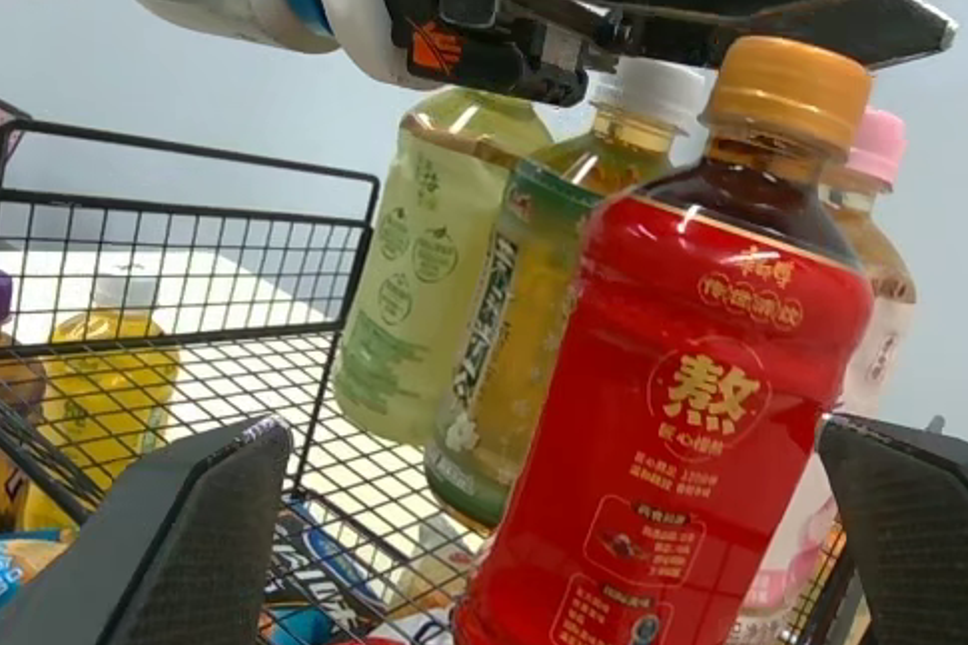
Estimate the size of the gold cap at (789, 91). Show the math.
Physical span ≈ 2.4 cm
Opposite edges: (719, 74), (862, 109)
Apparent span = √((862 - 719)² + (109 - 74)²) = 147 px
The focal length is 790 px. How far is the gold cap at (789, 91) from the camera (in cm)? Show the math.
Distance from the camera = focal length × physical span / apparent span = 790 × 2.4 / 147 = 12.9 cm
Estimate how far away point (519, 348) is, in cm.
22.4
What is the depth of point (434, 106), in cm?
27.7
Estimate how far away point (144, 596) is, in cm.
6.2
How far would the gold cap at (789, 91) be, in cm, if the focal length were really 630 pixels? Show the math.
Distance from the camera = focal length × physical span / apparent span = 630 × 2.4 / 147 = 10.3 cm
